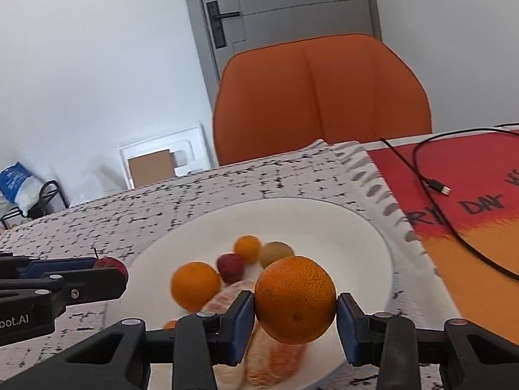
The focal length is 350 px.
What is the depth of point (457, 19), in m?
0.880
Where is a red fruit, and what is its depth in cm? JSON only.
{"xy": [230, 264], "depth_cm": 26.3}
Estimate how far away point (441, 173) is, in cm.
39.3
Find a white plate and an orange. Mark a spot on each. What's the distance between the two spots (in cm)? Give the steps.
White plate: pixel (327, 233), depth ≈ 27.7 cm
Orange: pixel (294, 291), depth ≈ 13.5 cm
Offset in the image plane ≈ 3.0 cm
Depth offset = 27.7 - 13.5 = 14.2 cm
Distance = sqrt(offset in the image plane^2 + depth offset^2) = sqrt(3.0^2 + 14.2^2) = 14.5 cm
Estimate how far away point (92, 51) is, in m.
1.375
